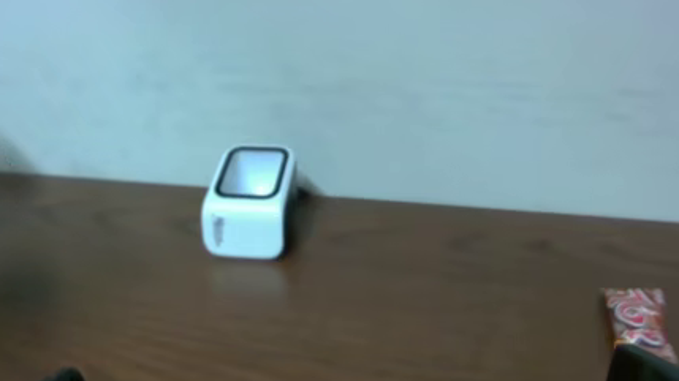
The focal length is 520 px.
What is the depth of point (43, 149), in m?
0.74
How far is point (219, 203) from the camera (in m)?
0.53
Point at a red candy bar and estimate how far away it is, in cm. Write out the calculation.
Pixel: (635, 305)
Edges: (613, 331), (664, 320)
Size in the image = sqrt((664 - 613)^2 + (331 - 320)^2) = 52 px
Physical size: about 4.1 cm
Depth = focal length * physical size / size in the image = 520 * 4.1 / 52 = 41.0 cm
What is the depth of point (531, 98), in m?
0.57
